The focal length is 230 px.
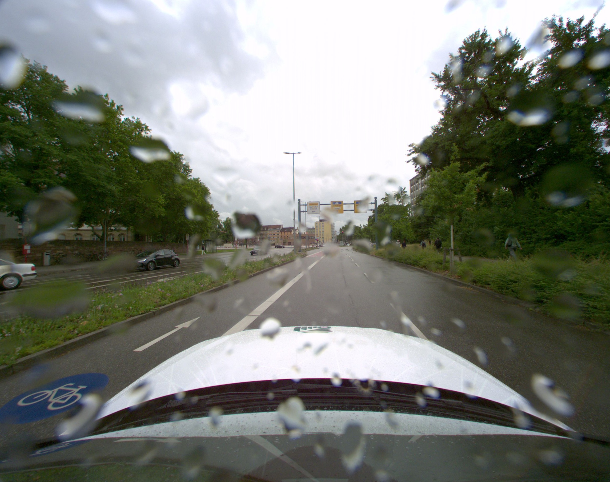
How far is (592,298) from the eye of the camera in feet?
13.4

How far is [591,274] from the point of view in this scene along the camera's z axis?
14.6 ft

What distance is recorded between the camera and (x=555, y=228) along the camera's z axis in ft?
39.9

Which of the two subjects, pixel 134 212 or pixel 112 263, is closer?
pixel 112 263

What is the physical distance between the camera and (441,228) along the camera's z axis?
2915 centimetres

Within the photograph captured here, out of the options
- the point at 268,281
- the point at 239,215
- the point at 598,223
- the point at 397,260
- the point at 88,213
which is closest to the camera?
the point at 268,281

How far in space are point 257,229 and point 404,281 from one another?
219ft

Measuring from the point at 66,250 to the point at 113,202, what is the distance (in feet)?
19.1

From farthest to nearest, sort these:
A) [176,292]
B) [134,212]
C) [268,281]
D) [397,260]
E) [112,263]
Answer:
[134,212] → [112,263] → [397,260] → [268,281] → [176,292]

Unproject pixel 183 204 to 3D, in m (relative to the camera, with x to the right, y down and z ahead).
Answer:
(-17.30, -4.74, 31.43)

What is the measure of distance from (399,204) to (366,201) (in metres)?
32.5

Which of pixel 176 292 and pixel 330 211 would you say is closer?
pixel 176 292

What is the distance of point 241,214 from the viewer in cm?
6931

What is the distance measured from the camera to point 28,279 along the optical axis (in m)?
9.51

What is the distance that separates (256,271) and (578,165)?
23.0 m

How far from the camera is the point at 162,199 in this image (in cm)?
2614

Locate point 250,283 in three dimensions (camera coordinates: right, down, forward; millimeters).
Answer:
(-2134, 1572, 8297)

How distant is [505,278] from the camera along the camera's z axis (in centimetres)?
621

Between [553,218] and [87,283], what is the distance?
2454 cm

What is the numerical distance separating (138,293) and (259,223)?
6892cm

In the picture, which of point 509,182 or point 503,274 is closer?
point 503,274

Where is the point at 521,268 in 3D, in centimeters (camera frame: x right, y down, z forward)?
(530, 71, 570)

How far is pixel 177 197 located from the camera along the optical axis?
102ft
